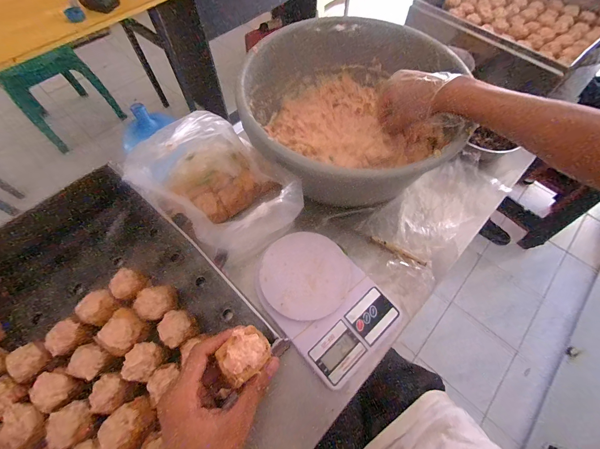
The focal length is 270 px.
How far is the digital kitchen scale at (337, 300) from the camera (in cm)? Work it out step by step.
Edges: (269, 246), (372, 352)
Physical size ≈ 22.3 cm
Apparent size = √((372 − 269)² + (352 − 246)²) = 148 px
Depth = focal length × physical size ÷ apparent size = 270 × 22.3 ÷ 148 = 40.7 cm
